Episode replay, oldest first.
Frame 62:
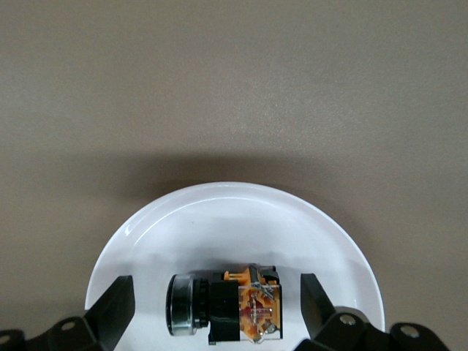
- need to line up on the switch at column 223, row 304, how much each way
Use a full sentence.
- Move 0.004 m to the right and 0.015 m down to align with the switch at column 223, row 304.
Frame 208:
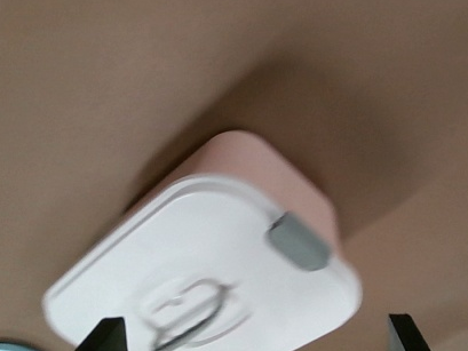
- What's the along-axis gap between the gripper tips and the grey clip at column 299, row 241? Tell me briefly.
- 0.231 m ahead.
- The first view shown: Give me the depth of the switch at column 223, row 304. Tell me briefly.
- It's about 0.164 m away.
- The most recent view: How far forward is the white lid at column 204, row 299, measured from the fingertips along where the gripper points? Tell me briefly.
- That'd be 0.285 m.
